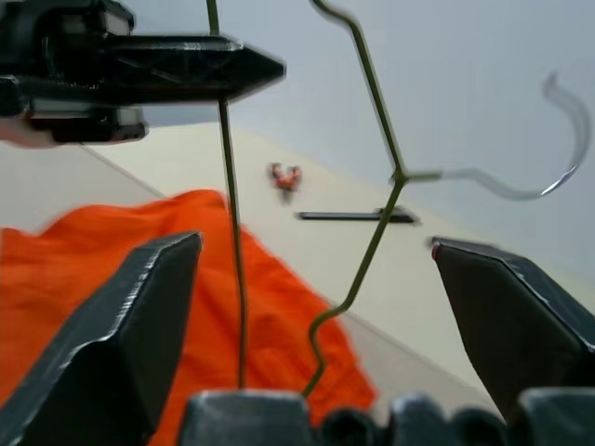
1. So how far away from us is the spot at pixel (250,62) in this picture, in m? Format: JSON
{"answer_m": 0.152}
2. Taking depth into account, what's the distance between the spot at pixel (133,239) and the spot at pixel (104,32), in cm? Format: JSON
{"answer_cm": 25.4}
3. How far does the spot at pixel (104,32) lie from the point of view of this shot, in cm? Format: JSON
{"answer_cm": 15.2}
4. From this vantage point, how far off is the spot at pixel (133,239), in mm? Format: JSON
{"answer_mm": 372}
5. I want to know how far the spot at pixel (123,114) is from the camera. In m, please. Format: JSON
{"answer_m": 0.166}
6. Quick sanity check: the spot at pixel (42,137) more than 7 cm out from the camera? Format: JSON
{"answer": true}
